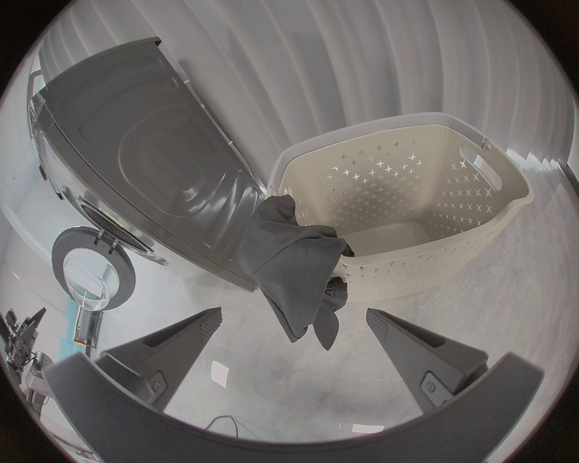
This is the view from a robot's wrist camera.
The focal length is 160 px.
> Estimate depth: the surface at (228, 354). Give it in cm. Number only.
44.5
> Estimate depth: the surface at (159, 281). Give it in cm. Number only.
89.7
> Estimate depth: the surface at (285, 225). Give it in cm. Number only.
17.7
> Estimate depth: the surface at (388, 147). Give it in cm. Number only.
27.4
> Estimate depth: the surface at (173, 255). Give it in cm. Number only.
32.4
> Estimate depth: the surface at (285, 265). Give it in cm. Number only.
14.4
